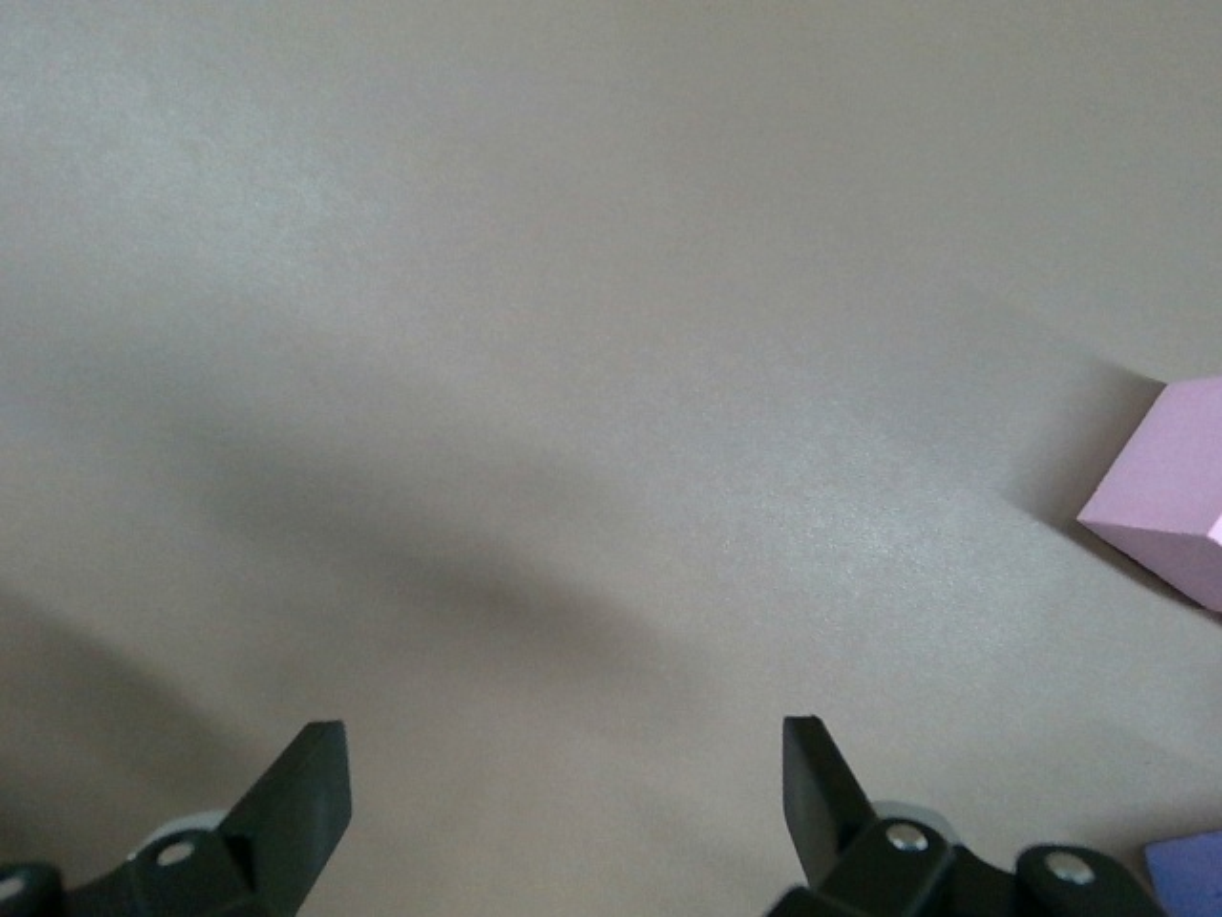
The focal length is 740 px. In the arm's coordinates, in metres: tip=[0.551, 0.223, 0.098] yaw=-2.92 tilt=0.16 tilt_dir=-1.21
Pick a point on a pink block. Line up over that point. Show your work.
Pink block: at (1156, 505)
Going straight down, the gripper lands at: (589, 639)
Gap right in the picture ≈ 0.187 m
Gap up in the picture ≈ 0.047 m
Picture right, in the arm's axes = (cos(yaw), sin(yaw)) = (cos(-2.92), sin(-2.92)) = (-0.976, -0.220)
Picture up, in the arm's axes = (-sin(yaw), cos(yaw)) = (0.220, -0.976)
Move = gap right × picture right + gap up × picture up = 0.187 × (-0.976, -0.220) + 0.047 × (0.220, -0.976) = (-0.172, -0.087) m
Target = tip + move = (0.551, 0.223) + (-0.172, -0.087) = (0.379, 0.136) m
Distance to move = √((-0.172)² + (-0.087)²) = 0.193 m
Already lined up (within 0.02 m)? 0.193 ≥ 0.02, so no
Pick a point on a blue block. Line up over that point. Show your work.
Blue block: at (1186, 864)
Going straight down, the gripper lands at: (589, 639)
Gap right in the picture ≈ 0.205 m
Gap up in the picture ≈ -0.077 m
Picture right, in the arm's axes = (cos(yaw), sin(yaw)) = (cos(-2.92), sin(-2.92)) = (-0.976, -0.220)
Picture up, in the arm's axes = (-sin(yaw), cos(yaw)) = (0.220, -0.976)
Move = gap right × picture right + gap up × picture up = 0.205 × (-0.976, -0.220) + (-0.077) × (0.220, -0.976) = (-0.217, 0.030) m
Target = tip + move = (0.551, 0.223) + (-0.217, 0.030) = (0.334, 0.253) m
Distance to move = √((-0.217)² + 0.030²) = 0.219 m
Already lined up (within 0.02 m)? 0.219 ≥ 0.02, so no
